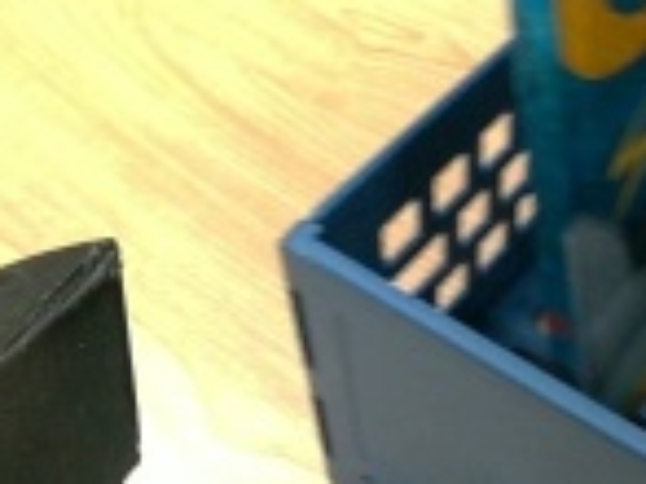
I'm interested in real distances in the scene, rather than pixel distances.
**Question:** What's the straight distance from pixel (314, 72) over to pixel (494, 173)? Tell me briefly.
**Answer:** Somewhere around 13.8cm.

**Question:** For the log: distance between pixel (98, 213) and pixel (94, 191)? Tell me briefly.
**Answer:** Roughly 1.0cm in a straight line.

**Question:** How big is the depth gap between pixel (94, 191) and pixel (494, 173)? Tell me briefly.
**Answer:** 9.5cm more distance.

